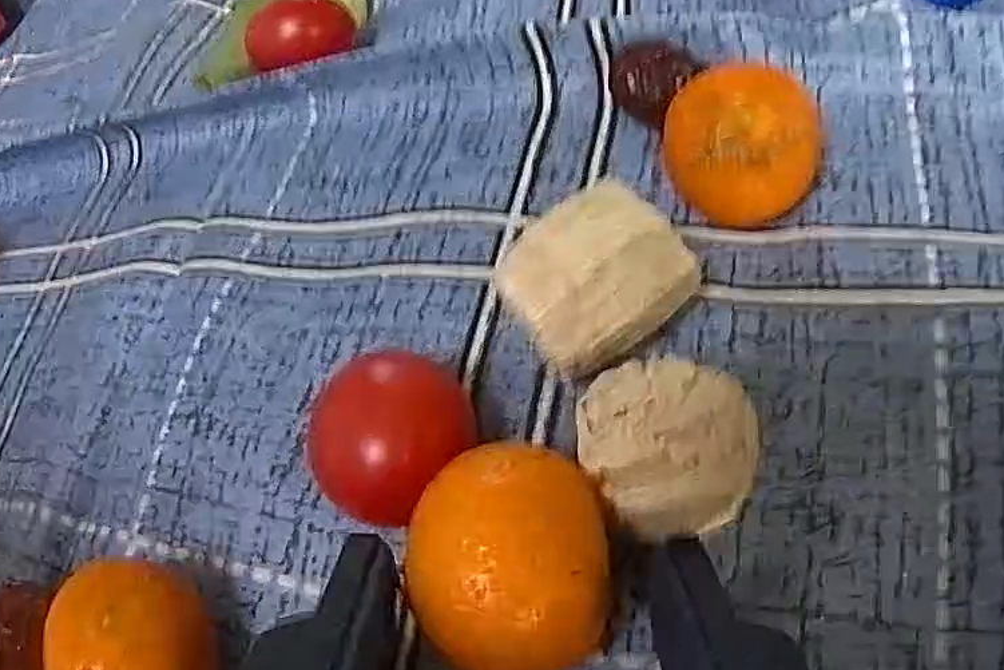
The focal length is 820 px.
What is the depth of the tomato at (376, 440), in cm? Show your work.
Physical size ≈ 3.0 cm
Endpoints: (327, 499), (441, 365)
Apparent size = √((441 − 327)² + (499 − 365)²) = 176 px
Distance from the camera = focal length × physical size / apparent size = 820 × 3.0 / 176 = 14.0 cm
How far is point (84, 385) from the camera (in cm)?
19.2
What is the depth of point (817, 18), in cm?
17.9
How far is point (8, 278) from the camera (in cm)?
23.8
